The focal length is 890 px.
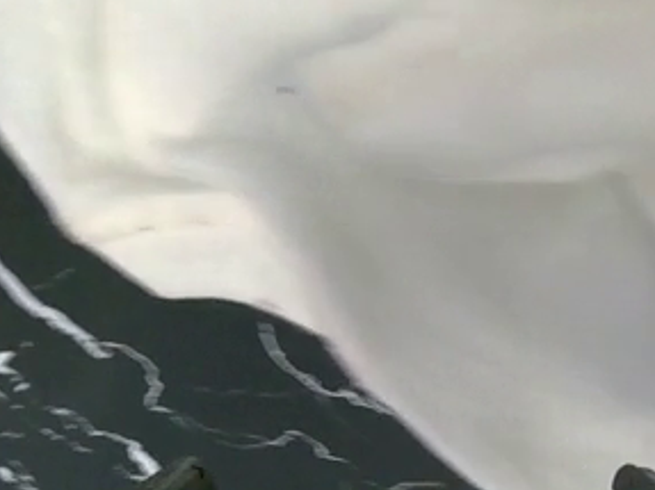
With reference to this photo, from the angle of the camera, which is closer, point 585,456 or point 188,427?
point 585,456

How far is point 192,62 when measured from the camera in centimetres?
21.3

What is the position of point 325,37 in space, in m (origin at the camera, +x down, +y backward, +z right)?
(-0.042, -0.193, 0.000)

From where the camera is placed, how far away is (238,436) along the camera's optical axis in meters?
0.263

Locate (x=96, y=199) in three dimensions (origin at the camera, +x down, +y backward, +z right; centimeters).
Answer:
(-1.1, -24.0, -5.8)

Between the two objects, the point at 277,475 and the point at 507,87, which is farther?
the point at 277,475

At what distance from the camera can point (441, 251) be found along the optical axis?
0.646 ft

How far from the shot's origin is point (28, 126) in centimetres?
24.3

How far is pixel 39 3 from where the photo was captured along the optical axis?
0.741ft

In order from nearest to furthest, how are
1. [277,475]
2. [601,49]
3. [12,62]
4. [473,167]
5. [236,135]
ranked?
[601,49] → [473,167] → [236,135] → [12,62] → [277,475]

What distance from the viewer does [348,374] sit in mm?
231

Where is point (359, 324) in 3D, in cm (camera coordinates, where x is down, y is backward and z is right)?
(1.9, -21.1, 0.8)

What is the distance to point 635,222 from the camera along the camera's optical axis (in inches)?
6.65

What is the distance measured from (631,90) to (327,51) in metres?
0.064

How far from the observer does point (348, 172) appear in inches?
7.97

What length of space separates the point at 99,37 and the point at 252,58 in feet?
0.138

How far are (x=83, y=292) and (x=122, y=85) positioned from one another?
74 mm

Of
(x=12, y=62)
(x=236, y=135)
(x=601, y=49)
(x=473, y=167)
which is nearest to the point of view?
(x=601, y=49)

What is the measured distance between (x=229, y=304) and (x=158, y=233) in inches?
1.04

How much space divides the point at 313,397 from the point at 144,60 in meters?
0.094

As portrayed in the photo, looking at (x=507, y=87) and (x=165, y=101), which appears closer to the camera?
(x=507, y=87)

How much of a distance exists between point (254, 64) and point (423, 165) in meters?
0.044

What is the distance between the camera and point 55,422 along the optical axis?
31.1 centimetres
